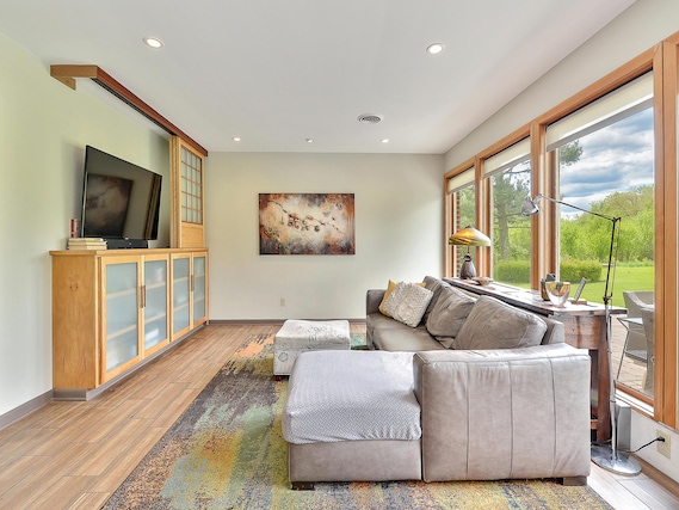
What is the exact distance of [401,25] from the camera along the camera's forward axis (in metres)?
2.15

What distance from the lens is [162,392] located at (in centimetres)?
279

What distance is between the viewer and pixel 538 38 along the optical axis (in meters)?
2.28

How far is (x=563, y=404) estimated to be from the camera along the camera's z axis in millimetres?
1648

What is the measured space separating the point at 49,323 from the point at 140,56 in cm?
217

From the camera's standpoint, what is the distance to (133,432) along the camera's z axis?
2.17 m

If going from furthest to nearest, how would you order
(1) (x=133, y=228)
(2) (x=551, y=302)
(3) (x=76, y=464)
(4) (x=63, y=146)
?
(1) (x=133, y=228)
(4) (x=63, y=146)
(2) (x=551, y=302)
(3) (x=76, y=464)

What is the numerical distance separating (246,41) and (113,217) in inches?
82.4

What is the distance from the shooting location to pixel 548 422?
5.37ft

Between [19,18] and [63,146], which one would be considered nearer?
[19,18]

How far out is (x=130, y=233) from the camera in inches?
135

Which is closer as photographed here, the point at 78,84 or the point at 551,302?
the point at 551,302

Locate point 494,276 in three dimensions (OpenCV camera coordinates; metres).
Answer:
(1.85, 0.26, 4.03)

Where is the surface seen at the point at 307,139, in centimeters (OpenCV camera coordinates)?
(-43, -154, 446)

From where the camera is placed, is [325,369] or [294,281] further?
[294,281]

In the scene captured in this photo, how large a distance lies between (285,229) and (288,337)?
2477mm

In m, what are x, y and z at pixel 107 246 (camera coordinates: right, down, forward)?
(-2.18, -0.08, 3.14)

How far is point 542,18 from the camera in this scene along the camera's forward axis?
2082 millimetres

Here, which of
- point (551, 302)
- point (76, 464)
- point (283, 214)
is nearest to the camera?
point (76, 464)

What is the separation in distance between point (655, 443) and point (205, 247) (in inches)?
197

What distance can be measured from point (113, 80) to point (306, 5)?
1950 mm

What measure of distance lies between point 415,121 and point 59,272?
12.1 feet

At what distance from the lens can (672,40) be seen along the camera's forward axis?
1717mm
